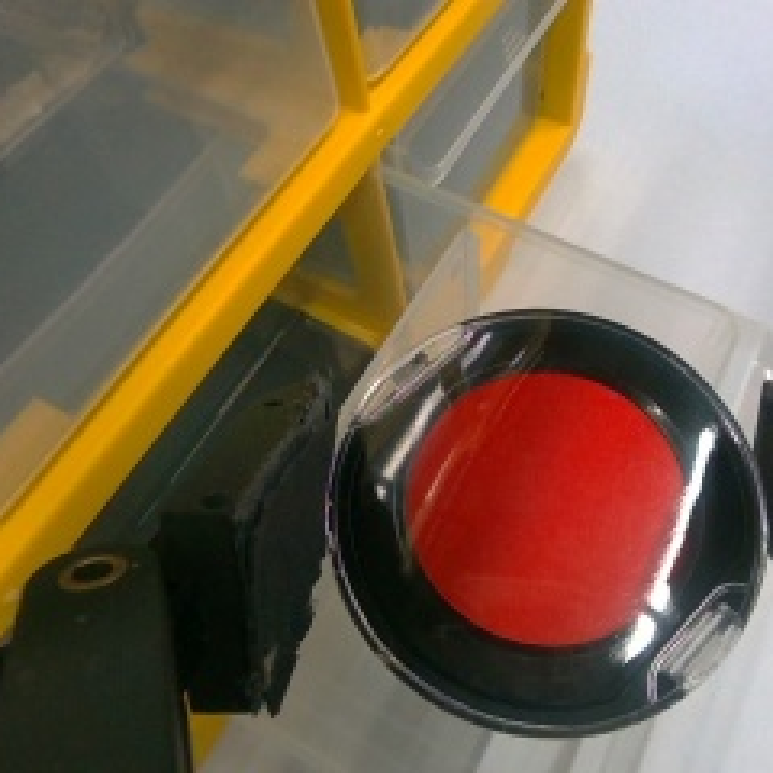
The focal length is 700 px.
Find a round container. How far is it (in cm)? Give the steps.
Position in the image: (549, 516)
Edge pixels: (330, 523), (761, 523)
Span in pixels = 761 - 330 = 431 px
Real span: about 5.3 cm
Depth = focal length * real span / span in pixels = 700 * 5.3 / 431 = 8.6 cm
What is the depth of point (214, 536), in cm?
6.6
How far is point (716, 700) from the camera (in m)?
0.21
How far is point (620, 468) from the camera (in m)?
0.09
